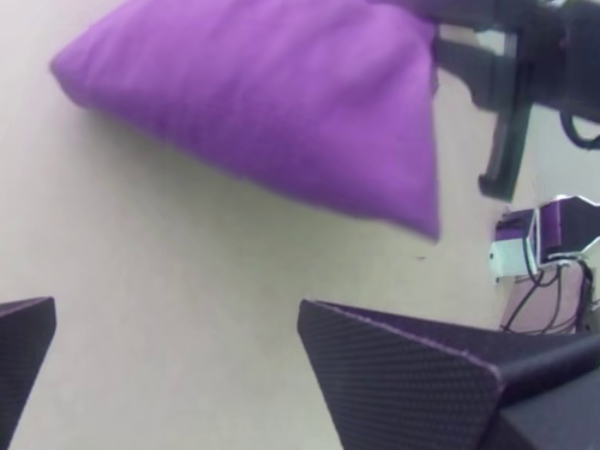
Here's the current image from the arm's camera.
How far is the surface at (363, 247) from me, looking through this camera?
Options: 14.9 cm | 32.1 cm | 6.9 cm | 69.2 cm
32.1 cm
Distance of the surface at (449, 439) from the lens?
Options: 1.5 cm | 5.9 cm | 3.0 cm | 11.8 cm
5.9 cm
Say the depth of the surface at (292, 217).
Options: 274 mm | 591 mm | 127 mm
274 mm
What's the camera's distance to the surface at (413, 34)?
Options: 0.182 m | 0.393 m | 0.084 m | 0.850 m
0.182 m
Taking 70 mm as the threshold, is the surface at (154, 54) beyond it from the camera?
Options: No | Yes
Yes
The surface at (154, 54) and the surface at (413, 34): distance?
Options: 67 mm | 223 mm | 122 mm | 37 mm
122 mm
